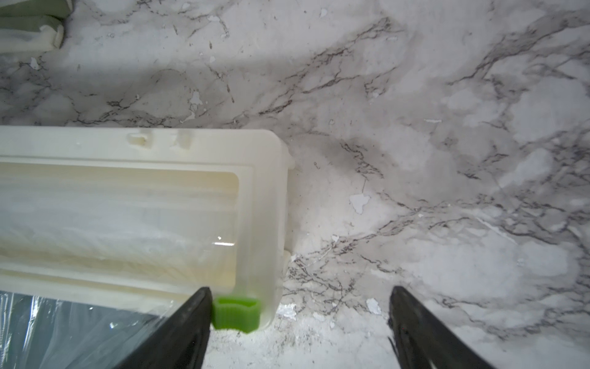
When the plastic wrap seen at 54,333 and the green slider seen at 236,311 are compared by distance to the fingertips, the closer is the green slider.
